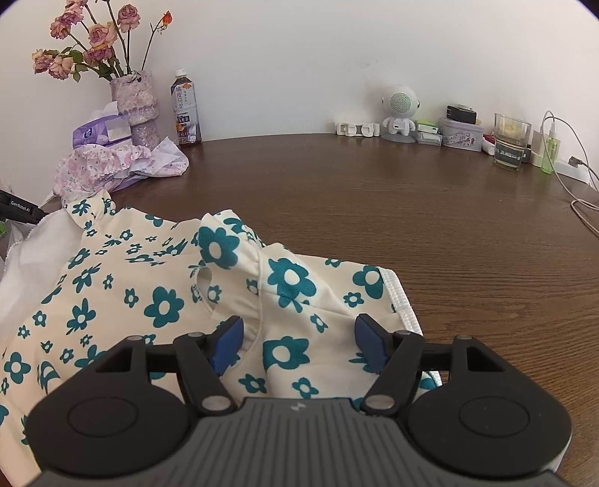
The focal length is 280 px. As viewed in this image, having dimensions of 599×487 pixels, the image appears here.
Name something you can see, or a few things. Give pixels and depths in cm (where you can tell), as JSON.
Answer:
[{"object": "glass jar", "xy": [511, 141]}, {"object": "mottled vase", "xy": [137, 107], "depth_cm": 56.9}, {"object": "small tin", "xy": [461, 133], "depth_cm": 53.1}]

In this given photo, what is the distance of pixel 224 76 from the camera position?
0.605 metres

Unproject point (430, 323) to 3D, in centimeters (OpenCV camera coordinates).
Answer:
(8.7, 4.7, 16.8)

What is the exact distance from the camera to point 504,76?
471 millimetres

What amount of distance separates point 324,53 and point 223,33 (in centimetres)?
26.7

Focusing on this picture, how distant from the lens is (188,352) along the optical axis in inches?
3.09

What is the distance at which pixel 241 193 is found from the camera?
0.361m

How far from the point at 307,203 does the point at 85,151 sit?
1.583ft

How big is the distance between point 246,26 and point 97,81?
0.546m

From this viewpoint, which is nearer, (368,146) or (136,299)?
(136,299)

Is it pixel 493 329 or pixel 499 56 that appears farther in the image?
pixel 499 56

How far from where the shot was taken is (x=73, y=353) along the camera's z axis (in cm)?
13.7

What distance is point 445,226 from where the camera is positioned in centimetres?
26.7

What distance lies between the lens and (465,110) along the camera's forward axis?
515 mm

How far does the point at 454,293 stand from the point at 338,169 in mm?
289

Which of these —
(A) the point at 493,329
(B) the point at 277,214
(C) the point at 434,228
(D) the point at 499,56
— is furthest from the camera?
(D) the point at 499,56

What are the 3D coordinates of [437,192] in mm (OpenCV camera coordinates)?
(185, -81, 339)

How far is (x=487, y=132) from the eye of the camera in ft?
1.858
